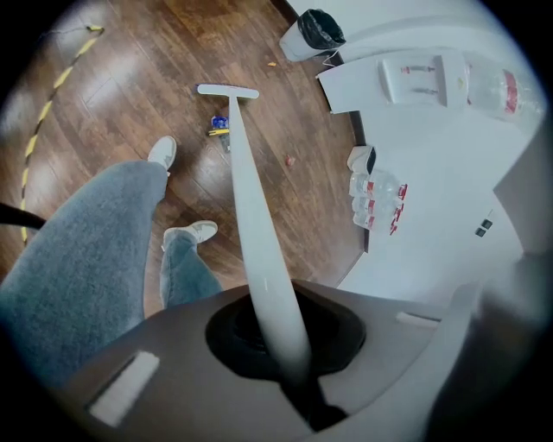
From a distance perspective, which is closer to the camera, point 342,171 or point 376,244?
point 342,171

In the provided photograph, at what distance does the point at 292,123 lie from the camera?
663 mm

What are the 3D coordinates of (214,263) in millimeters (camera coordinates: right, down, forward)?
(-378, 276, 726)

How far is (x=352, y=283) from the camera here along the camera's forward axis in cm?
234.7

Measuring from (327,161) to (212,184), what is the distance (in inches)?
32.72

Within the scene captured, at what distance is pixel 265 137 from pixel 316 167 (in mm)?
439

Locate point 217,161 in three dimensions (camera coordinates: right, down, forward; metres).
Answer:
(-0.276, -0.263, 0.546)

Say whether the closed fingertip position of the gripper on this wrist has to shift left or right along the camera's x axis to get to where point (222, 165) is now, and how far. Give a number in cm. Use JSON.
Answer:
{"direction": "left", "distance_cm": 26.4}

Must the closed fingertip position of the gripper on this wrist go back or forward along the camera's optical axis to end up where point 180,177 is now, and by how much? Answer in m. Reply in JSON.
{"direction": "forward", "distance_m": 0.372}

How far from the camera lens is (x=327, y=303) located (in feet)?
0.206

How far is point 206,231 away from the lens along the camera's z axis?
58.5 centimetres

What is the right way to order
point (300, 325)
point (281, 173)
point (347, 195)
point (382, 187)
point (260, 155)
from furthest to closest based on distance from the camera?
point (347, 195)
point (382, 187)
point (281, 173)
point (260, 155)
point (300, 325)

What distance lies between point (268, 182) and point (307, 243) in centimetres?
69.4

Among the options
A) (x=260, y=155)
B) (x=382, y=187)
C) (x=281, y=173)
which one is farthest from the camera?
(x=382, y=187)

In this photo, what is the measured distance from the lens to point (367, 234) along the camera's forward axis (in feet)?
6.595

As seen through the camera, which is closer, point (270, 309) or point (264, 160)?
point (270, 309)

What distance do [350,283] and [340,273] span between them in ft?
1.977

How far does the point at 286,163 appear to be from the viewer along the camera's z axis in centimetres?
74.4

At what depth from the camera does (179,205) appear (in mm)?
519

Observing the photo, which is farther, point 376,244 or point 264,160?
point 376,244

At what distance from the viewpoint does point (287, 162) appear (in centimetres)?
74.5

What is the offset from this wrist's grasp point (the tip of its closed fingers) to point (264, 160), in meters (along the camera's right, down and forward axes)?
(-0.073, -0.369, 0.557)

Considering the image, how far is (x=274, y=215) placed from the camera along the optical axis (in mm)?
839

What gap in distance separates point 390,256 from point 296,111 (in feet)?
8.947

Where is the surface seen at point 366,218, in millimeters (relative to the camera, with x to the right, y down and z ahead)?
(1087, 5, 1402)

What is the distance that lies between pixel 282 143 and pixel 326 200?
62.2cm

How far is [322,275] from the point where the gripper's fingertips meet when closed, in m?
1.840
